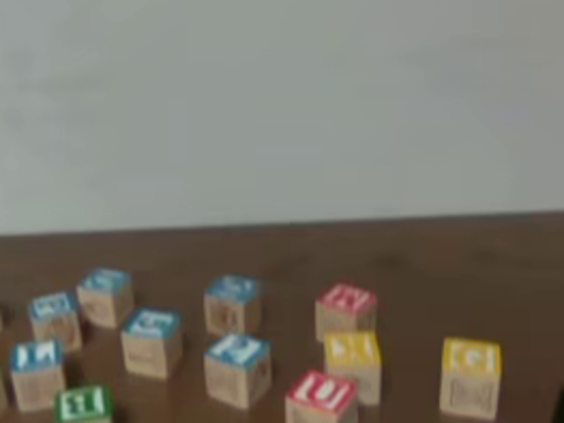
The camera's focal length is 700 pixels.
Prompt: Who's farther from the camera here, the surface at x=384, y=295 or the surface at x=556, y=155?
Response: the surface at x=556, y=155

Prompt: Along the viewing direction, how far away is the surface at x=292, y=179?
Response: 63.4 cm

Prompt: How far into the scene is the surface at x=170, y=243, counting from the camera?
Response: 62.0 cm

Prompt: Tell me the distance between the surface at x=556, y=155 and the surface at x=131, y=181.
Response: 37.2 cm

